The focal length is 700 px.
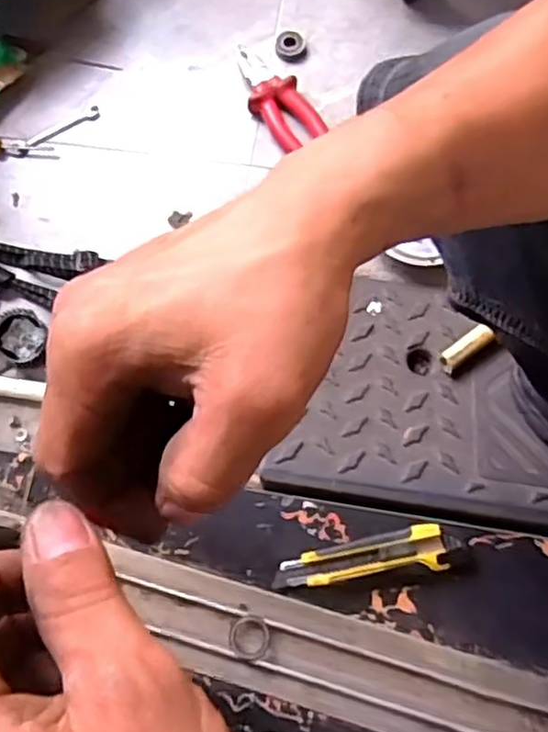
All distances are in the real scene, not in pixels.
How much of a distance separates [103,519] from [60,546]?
0.117 ft

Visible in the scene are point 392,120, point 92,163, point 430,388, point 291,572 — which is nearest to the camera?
point 392,120

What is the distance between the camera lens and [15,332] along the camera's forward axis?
764mm

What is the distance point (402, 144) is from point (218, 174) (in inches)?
25.13

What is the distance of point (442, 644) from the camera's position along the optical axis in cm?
62.0

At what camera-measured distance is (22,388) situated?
764mm

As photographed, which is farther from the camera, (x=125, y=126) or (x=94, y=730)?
(x=125, y=126)

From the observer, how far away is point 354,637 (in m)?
0.61

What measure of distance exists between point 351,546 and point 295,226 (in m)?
0.46

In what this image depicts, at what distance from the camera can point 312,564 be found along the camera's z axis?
629 mm

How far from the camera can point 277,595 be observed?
62.5 centimetres

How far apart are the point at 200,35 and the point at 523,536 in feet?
2.36

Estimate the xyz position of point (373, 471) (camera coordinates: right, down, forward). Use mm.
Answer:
(92, 98, 666)

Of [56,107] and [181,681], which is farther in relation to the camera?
[56,107]

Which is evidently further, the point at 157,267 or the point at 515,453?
the point at 515,453

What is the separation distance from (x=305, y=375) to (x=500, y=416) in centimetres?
54.2

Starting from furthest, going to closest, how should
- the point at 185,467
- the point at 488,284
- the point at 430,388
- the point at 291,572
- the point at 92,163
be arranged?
the point at 92,163
the point at 430,388
the point at 291,572
the point at 488,284
the point at 185,467

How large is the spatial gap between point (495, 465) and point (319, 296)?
0.51 m

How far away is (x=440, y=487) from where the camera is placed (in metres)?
0.66

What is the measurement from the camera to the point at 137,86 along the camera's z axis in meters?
0.88

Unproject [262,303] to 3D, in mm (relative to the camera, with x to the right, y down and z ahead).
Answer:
(-3, -19, 213)

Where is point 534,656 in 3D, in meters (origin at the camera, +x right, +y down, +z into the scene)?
(0.220, 0.244, 0.617)

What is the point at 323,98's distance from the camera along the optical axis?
863mm
